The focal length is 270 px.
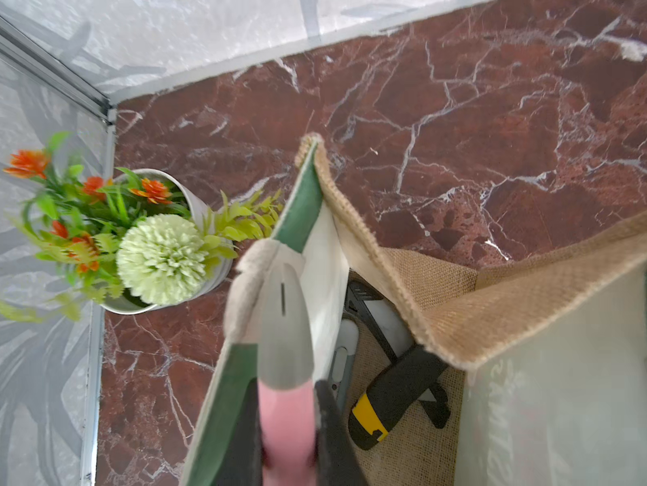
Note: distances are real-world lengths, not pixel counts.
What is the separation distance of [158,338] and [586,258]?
1.340ft

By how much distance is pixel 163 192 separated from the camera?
0.791 ft

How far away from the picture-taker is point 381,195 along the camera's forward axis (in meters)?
0.33

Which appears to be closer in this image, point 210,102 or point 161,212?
point 161,212

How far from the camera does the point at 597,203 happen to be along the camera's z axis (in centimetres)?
30.1

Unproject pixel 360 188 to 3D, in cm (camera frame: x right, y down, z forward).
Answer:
(4.3, -6.3, 33.7)

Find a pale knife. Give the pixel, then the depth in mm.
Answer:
[343,349], 289 mm

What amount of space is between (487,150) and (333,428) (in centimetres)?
34.1

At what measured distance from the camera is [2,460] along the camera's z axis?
0.972 feet

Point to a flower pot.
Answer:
[203, 210]

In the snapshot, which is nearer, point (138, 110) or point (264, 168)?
point (264, 168)

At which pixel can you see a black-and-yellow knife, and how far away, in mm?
(387, 399), 260 mm

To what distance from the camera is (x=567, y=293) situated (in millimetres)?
90

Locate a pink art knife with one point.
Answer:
(284,403)

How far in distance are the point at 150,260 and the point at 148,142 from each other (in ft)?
1.00

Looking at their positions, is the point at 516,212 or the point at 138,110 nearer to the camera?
the point at 516,212

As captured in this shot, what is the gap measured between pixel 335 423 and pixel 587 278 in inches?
3.37

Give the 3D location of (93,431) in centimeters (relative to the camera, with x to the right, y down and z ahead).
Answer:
(-32.3, 24.7, 35.2)

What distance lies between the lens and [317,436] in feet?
0.24

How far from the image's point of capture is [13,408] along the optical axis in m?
0.31

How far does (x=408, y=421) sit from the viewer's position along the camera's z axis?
0.902 feet
